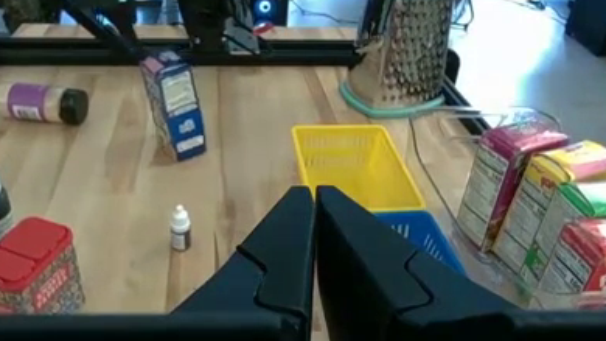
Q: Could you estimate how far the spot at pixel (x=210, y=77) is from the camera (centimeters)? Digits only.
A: 79.4
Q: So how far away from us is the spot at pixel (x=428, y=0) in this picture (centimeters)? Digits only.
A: 67.7
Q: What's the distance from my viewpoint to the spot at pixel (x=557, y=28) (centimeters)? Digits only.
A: 360.1
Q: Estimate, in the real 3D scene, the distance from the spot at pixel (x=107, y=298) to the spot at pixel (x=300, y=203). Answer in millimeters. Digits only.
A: 395
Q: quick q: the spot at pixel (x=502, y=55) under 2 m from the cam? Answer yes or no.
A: no
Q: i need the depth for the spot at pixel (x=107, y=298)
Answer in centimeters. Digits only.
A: 43.8
